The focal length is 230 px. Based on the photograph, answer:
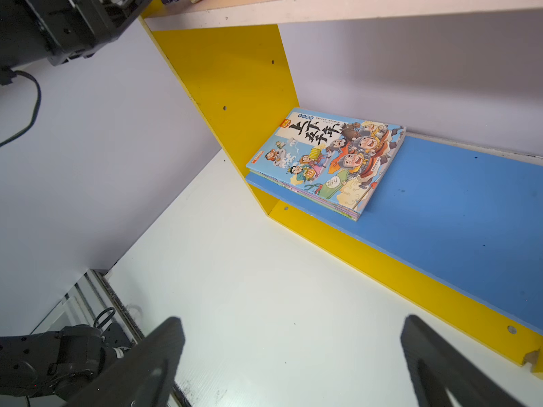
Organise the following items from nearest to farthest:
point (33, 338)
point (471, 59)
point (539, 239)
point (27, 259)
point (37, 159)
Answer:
point (539, 239)
point (33, 338)
point (471, 59)
point (37, 159)
point (27, 259)

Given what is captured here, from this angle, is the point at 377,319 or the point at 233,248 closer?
the point at 377,319

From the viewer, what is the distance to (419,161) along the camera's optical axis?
34.3cm

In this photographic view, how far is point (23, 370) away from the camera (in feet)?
1.130

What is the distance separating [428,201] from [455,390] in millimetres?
302

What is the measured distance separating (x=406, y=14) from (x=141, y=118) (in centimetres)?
70.3

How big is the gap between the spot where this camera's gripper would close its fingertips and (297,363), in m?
0.352

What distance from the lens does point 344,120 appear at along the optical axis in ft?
1.370

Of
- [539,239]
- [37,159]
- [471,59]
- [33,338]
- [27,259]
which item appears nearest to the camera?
[539,239]

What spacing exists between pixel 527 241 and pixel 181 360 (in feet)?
1.860

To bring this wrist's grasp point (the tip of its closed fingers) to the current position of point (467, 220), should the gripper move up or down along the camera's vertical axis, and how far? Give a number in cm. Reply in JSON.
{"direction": "up", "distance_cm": 2.8}

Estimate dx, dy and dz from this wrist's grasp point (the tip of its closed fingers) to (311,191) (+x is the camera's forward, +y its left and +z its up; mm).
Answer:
(263, -56, 68)

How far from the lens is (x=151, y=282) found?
0.589 meters

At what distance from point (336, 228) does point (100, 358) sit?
46.0 centimetres

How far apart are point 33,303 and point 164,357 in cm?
79.0

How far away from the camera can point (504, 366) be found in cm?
29.4

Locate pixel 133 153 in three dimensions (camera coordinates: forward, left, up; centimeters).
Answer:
(66.8, 38.1, 13.2)

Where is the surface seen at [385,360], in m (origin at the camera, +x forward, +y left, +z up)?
(0.343, -0.176, -0.225)

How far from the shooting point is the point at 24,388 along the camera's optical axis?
34.1 centimetres

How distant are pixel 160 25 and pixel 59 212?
55.2 centimetres

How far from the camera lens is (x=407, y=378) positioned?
0.323 metres

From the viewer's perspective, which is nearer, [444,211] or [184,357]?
[444,211]

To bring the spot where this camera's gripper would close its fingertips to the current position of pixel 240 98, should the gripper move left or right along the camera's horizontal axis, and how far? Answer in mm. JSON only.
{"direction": "left", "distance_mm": 58}

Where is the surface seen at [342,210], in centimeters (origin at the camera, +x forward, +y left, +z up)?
(33.3, -10.7, -0.9)

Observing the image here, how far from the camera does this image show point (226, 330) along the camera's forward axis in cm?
45.8

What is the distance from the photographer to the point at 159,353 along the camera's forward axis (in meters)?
0.086

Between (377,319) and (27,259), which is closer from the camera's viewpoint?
(377,319)
